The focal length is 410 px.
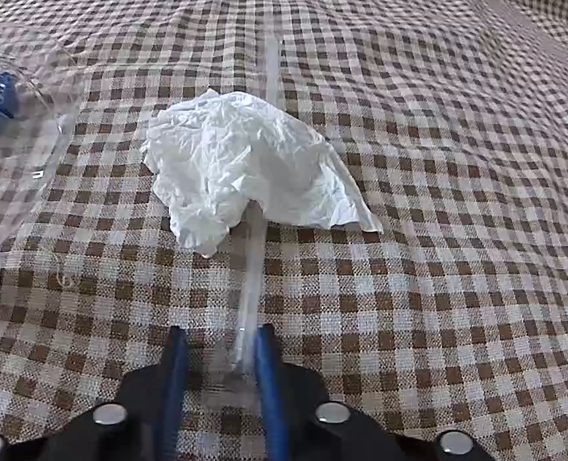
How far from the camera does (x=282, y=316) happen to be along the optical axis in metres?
0.127

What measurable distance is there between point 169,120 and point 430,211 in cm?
11.7

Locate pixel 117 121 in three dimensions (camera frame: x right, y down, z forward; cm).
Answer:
(-7.5, -5.1, 17.2)

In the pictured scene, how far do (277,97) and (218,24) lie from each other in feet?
0.305

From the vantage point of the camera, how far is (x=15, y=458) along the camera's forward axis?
5.8 centimetres

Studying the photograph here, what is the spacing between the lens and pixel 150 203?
0.477ft

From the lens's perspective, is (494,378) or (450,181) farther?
(450,181)

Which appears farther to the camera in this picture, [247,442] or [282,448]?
[247,442]

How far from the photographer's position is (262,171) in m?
0.145

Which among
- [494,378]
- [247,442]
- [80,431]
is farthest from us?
[494,378]

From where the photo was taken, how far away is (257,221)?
14.7cm

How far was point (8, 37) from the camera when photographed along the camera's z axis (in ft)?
0.731

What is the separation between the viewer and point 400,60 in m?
0.237

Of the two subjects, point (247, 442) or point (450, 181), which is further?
point (450, 181)

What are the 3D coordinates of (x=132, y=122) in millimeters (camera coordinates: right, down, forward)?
(-68, -50, 172)

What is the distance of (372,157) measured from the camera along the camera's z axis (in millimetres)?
177

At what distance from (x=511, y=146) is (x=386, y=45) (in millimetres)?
103

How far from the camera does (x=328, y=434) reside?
0.240 feet

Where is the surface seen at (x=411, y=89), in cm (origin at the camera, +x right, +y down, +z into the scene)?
(7.6, -8.1, 21.8)

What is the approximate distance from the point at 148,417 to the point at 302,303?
0.220ft

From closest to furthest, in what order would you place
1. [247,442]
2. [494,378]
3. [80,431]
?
[80,431], [247,442], [494,378]

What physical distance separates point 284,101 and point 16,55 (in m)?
0.180

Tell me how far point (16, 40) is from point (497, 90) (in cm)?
33.8
